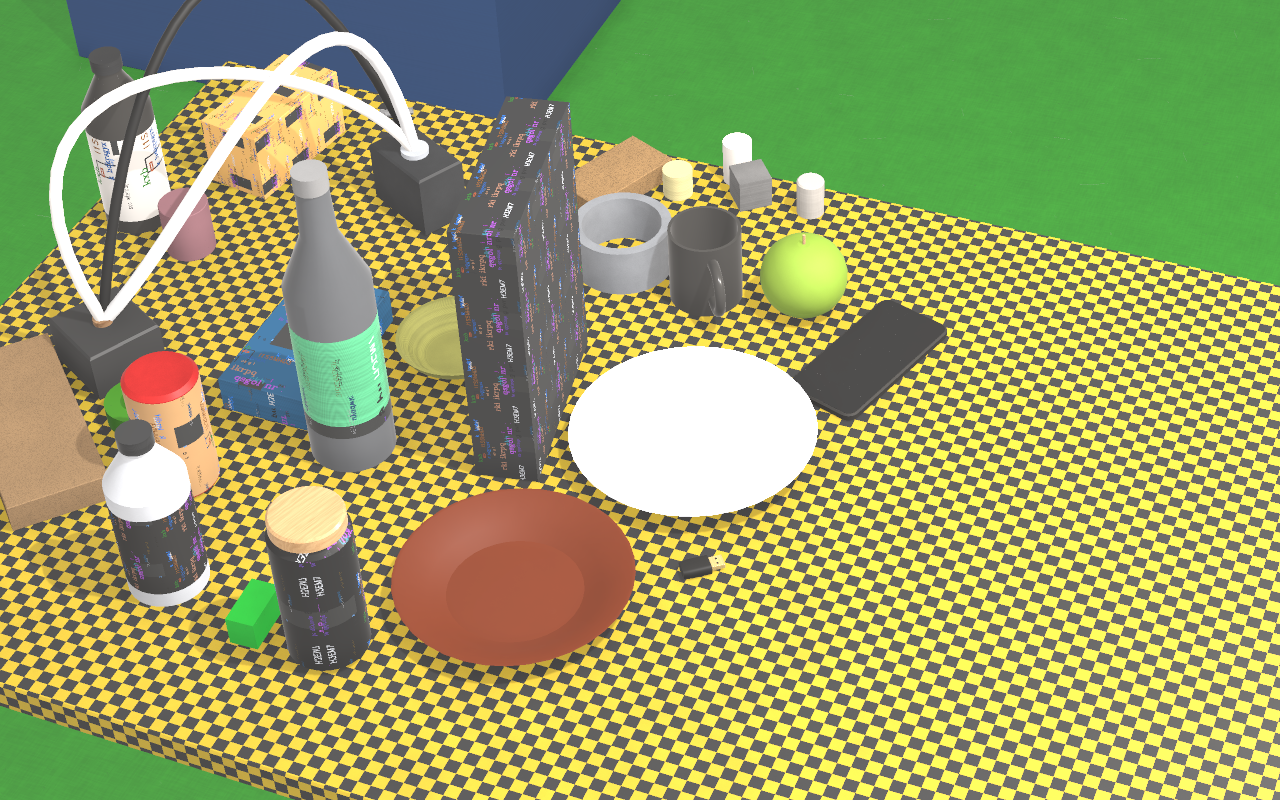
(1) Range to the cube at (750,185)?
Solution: 2.4 metres.
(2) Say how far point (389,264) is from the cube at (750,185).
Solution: 0.4 metres.
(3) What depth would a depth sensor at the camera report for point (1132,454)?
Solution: 2.1 metres.
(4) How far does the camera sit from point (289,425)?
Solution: 2.2 metres.
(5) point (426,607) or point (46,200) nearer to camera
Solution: Point (426,607).
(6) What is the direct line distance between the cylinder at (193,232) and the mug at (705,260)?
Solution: 0.5 metres.
